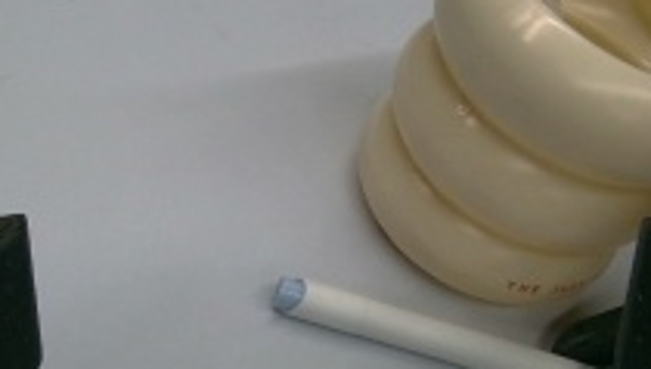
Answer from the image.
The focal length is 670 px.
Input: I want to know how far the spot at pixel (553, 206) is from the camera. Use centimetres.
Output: 19.7 cm
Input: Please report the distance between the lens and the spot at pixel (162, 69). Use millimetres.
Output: 269 mm
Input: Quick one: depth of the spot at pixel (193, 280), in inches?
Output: 8.2 in
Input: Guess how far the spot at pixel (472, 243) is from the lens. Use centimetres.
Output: 21.7 cm
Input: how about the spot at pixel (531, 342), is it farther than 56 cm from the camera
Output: no
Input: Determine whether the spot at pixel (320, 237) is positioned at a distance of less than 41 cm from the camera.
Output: yes
